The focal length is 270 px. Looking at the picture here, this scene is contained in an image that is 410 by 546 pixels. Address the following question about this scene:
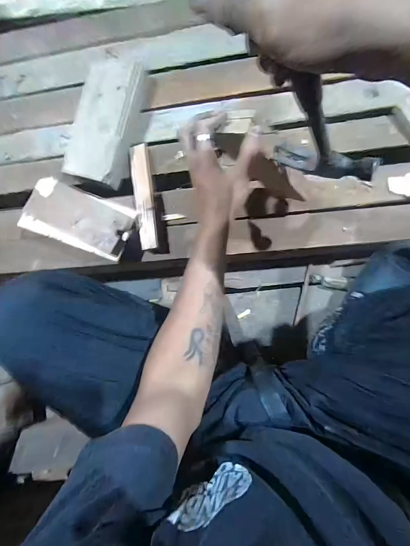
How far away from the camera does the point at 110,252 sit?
518mm

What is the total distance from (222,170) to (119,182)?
306 millimetres

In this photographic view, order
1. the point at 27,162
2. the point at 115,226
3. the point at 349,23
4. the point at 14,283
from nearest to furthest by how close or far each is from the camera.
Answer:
the point at 349,23
the point at 14,283
the point at 115,226
the point at 27,162

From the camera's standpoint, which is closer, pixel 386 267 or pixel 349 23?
pixel 349 23

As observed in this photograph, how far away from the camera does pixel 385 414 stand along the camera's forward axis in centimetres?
30.1

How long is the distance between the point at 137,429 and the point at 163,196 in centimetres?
44.6

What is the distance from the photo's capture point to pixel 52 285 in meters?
0.326

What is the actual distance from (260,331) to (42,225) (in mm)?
537

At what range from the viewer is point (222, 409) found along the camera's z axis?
35.8 cm

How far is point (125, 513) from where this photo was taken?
0.659 feet

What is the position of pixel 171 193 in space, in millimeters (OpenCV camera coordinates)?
(-72, -169, 580)

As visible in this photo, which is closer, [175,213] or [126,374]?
[126,374]

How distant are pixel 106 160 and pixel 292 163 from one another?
0.353 m

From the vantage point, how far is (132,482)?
0.221 m

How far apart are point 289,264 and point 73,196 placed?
1.495ft

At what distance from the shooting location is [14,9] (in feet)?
2.231

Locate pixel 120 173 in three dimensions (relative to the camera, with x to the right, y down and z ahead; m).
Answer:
(-0.176, -0.209, 0.569)

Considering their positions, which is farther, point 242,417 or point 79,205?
point 79,205

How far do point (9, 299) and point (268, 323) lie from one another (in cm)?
53.7

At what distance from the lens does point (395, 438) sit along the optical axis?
0.969 feet

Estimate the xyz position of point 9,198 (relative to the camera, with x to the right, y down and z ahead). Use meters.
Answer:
(-0.447, -0.170, 0.625)

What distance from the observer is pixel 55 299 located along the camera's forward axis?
327 millimetres

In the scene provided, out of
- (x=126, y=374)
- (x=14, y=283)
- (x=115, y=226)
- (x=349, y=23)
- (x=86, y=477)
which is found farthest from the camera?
(x=115, y=226)
